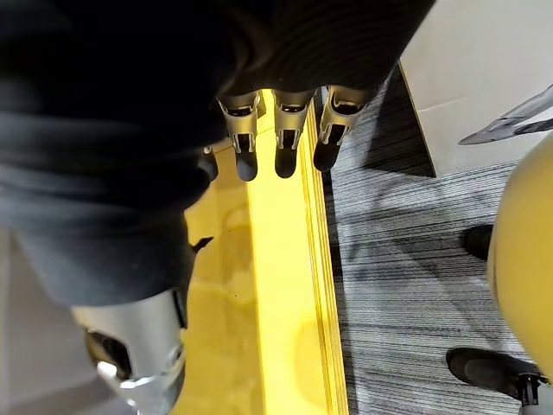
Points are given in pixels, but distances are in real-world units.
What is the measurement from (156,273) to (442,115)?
11.58 inches

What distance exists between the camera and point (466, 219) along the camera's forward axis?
491 millimetres

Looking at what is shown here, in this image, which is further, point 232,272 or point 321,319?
point 232,272

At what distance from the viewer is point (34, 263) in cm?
6.2

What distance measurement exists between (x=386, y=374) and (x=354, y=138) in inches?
20.88

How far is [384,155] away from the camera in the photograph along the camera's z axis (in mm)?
574

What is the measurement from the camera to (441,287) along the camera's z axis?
513 mm

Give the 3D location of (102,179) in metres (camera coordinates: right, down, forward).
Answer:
(-0.033, -0.008, 0.052)

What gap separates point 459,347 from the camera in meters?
0.492

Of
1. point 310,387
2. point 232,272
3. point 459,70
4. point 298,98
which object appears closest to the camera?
point 298,98

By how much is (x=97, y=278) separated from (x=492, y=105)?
1.078 feet

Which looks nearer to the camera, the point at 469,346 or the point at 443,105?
the point at 443,105

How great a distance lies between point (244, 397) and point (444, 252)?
483 mm

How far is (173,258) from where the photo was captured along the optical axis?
0.071 metres

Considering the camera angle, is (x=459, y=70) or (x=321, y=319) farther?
(x=321, y=319)

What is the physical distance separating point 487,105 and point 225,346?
55.7 centimetres

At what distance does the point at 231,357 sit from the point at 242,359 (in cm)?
2.9

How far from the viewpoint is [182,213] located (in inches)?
2.68

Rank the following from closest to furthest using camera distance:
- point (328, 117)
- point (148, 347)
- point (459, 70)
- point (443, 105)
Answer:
point (148, 347) → point (328, 117) → point (459, 70) → point (443, 105)

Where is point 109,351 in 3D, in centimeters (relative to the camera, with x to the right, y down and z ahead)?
(-4.4, 3.7, 7.3)

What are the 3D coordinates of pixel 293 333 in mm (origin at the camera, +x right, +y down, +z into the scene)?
(45, 204, 462)

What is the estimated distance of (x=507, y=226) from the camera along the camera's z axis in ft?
0.509

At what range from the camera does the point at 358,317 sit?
60.6 centimetres
